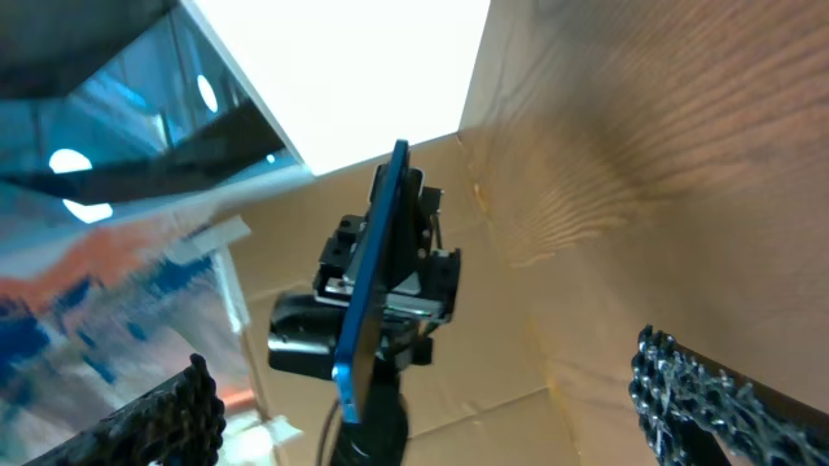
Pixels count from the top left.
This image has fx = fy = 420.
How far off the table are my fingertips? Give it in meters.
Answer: 0.245
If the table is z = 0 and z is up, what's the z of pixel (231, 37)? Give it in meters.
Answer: 0.335
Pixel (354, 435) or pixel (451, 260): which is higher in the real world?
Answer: pixel (354, 435)
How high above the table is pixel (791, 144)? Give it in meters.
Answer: 0.000
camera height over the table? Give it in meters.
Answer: 0.240
